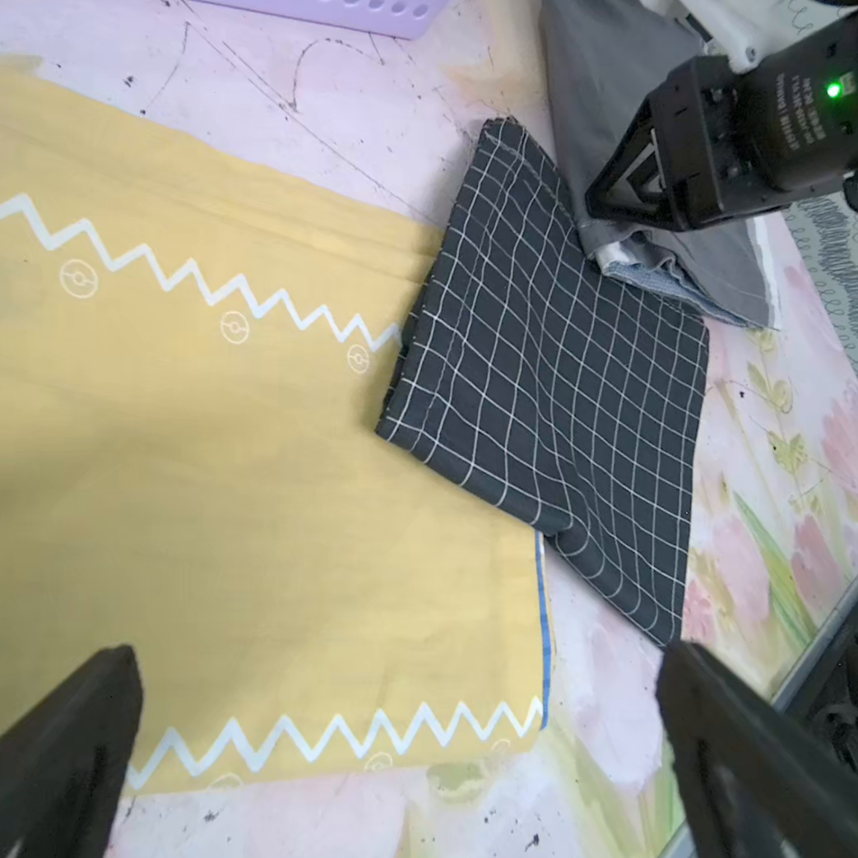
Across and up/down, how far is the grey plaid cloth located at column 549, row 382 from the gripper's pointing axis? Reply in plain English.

The in-plane displacement from the gripper axis to the grey plaid cloth located at column 549, row 382 amounts to 7.4 centimetres to the right and 4.3 centimetres down.

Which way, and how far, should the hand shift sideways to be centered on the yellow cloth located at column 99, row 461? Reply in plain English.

Measured sideways from the fingers, the position of the yellow cloth located at column 99, row 461 is 9.0 centimetres to the left.

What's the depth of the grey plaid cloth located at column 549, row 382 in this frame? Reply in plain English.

The distance between the lens and the grey plaid cloth located at column 549, row 382 is 27.5 centimetres.

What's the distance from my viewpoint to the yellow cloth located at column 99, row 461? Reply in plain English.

From where the picture was taken, the yellow cloth located at column 99, row 461 is about 16.5 centimetres away.

